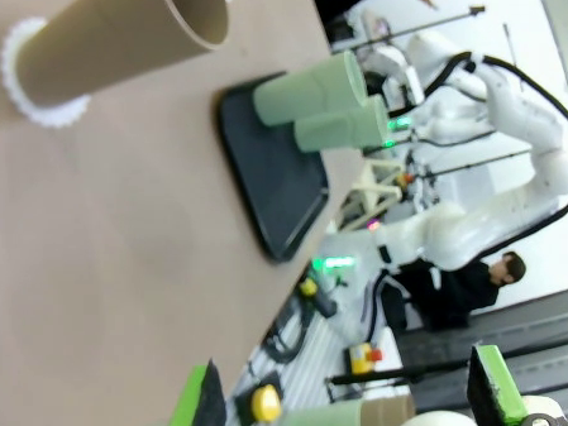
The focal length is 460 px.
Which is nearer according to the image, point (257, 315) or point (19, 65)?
point (19, 65)

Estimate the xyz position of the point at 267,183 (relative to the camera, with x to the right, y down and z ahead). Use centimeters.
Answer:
(-2.5, -4.3, 68.2)

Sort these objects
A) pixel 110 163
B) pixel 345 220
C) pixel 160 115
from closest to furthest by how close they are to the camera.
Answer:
pixel 110 163 → pixel 160 115 → pixel 345 220

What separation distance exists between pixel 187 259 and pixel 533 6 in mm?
3768

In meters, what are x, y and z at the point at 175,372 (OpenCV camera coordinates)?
(-0.106, 0.154, 0.419)

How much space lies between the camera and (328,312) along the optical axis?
110.1 cm

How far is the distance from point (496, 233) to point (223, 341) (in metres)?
0.78

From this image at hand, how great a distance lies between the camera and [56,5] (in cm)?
35.4

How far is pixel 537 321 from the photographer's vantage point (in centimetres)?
376.9

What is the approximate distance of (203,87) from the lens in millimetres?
573

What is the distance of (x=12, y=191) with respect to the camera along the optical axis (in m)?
0.29

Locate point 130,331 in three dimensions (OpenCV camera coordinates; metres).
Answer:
(-0.134, 0.104, 0.379)

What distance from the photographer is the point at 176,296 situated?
0.45 m

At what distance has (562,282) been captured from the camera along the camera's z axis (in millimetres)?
3851

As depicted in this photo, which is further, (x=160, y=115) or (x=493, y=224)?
(x=493, y=224)

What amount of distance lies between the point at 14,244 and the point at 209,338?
0.25 m

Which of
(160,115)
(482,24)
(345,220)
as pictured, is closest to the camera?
(160,115)

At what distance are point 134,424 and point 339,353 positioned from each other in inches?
36.34

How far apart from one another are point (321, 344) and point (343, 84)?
703 millimetres

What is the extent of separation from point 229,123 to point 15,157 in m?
0.34

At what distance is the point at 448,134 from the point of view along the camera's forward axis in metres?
2.60

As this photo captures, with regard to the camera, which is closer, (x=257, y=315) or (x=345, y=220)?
(x=257, y=315)

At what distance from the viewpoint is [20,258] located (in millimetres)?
292
